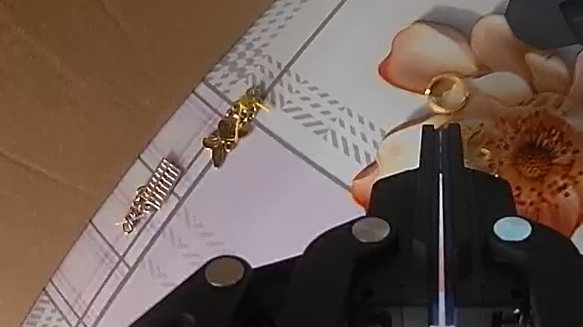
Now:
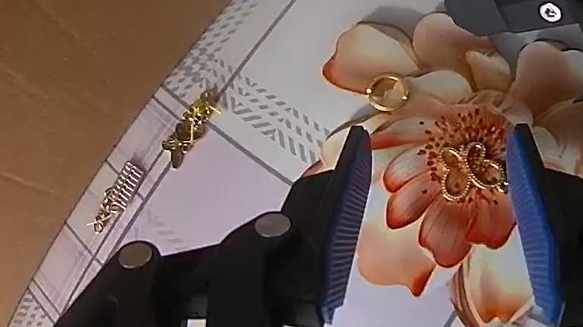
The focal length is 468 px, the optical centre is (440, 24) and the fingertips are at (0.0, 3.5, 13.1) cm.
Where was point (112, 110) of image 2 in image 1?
[151, 104]
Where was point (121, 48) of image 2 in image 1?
[167, 38]
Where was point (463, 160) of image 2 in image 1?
[523, 163]
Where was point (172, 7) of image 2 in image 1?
out of view
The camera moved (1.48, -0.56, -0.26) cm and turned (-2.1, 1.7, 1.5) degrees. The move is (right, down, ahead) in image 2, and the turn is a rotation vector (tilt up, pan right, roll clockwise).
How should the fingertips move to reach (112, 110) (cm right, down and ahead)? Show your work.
Same point in image 1: (151, 104)
Lens distortion: too large to triangulate
Estimated depth ≈ 12.0 cm
Right of the camera ≈ -10.4 cm
Down from the camera ≈ 2.8 cm
From the fingertips = (right, down, depth) - fingertips = (-10.4, 2.8, 12.0) - (0.0, 3.5, 13.1) = (-10.4, -0.7, -1.1) cm
Between the fingers? no
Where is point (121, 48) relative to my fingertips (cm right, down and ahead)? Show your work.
Same point in image 1: (167, 38)
Lens distortion: too large to triangulate
Estimated depth ≈ 11.5 cm
Right of the camera ≈ -9.5 cm
Down from the camera ≈ 0.7 cm
From the fingertips = (right, down, depth) - fingertips = (-9.5, 0.7, 11.5) - (0.0, 3.5, 13.1) = (-9.5, -2.8, -1.6) cm
Between the fingers? no
